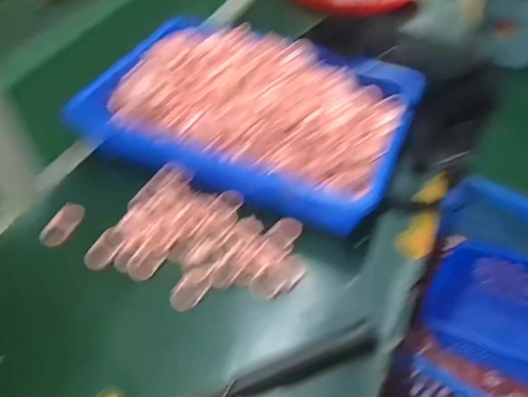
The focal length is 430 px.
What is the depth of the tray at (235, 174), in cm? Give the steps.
Edge pixels: (81, 89), (385, 195)
Physical size ≈ 39.2 cm
Size in pixels = √((385 − 81)² + (195 − 89)²) = 322 px
Depth = focal length × physical size / size in pixels = 430 × 39.2 / 322 = 52.3 cm
